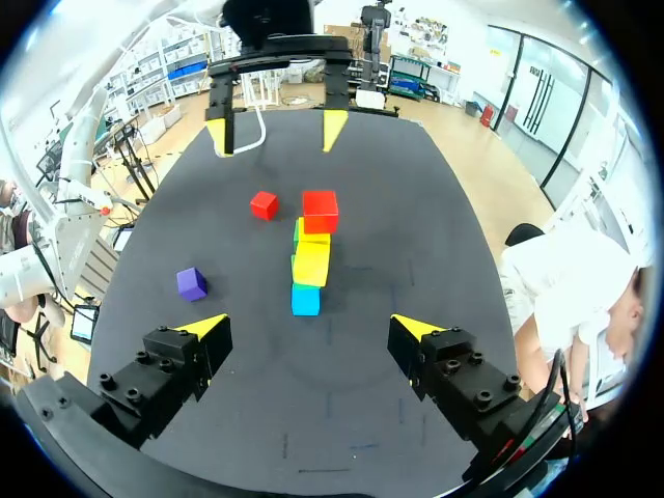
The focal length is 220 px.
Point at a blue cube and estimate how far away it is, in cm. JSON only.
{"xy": [305, 298], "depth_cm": 23.4}
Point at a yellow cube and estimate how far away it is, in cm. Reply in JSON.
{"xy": [312, 256], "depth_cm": 19.7}
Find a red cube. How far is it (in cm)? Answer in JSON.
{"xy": [322, 210], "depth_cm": 19.1}
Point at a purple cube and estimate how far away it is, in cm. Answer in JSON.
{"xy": [192, 287], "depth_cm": 23.2}
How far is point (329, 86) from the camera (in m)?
0.15
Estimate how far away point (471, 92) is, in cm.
307.1
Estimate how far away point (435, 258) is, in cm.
30.2
